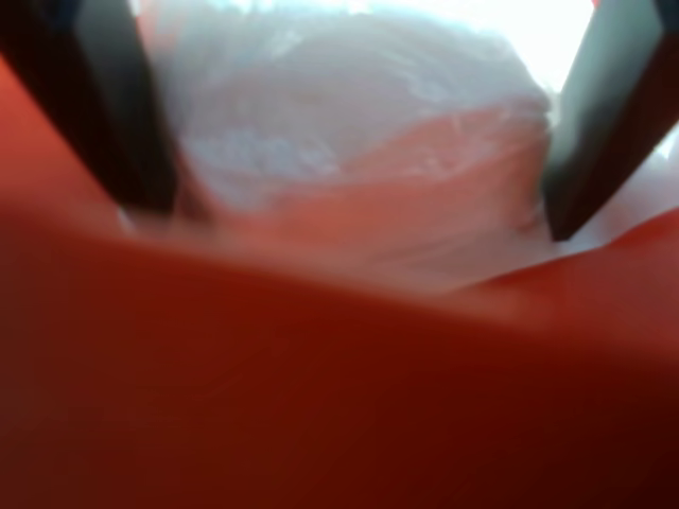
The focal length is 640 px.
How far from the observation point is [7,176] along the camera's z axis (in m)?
0.110
